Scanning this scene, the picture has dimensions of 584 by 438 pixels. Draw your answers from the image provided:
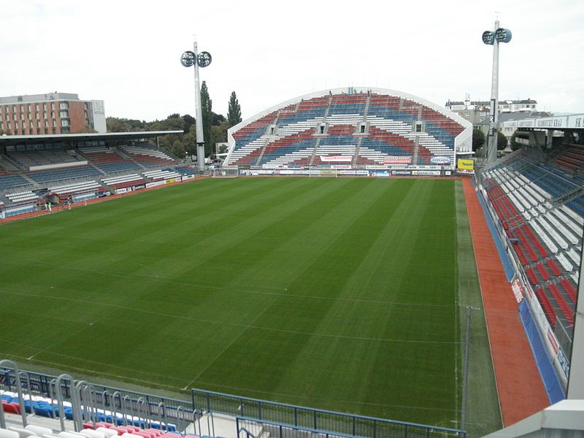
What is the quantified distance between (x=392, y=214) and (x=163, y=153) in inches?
1600

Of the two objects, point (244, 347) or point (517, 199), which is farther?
point (517, 199)

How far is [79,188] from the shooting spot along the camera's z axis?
45.0 meters

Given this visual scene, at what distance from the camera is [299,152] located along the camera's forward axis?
67.6 meters

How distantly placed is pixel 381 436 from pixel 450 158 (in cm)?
5462

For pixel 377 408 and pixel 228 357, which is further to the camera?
pixel 228 357

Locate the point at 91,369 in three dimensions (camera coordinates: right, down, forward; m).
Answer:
(-5.54, 4.17, 13.00)

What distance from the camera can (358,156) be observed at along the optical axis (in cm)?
6438

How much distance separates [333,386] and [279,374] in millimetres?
1533

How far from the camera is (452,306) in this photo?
54.4ft

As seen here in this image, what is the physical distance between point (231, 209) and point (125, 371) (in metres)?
23.6

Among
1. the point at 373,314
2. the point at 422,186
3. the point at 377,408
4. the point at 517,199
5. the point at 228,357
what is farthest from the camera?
the point at 422,186

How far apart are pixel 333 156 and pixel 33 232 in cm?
4269

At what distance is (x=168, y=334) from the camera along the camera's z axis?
585 inches

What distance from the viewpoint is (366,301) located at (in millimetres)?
17094

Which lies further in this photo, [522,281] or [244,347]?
[522,281]

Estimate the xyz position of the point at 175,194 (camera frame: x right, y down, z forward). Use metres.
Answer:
(-11.17, -2.35, 45.12)

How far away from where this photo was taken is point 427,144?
63812 millimetres

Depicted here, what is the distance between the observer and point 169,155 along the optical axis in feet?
212

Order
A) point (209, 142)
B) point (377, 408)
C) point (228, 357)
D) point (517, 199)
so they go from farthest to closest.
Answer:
point (209, 142) > point (517, 199) > point (228, 357) > point (377, 408)

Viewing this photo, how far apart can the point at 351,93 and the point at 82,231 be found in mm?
58470

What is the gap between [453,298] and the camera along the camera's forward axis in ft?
56.7

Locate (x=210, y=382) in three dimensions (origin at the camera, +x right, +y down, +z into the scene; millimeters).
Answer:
(-2127, 4264, 12289)
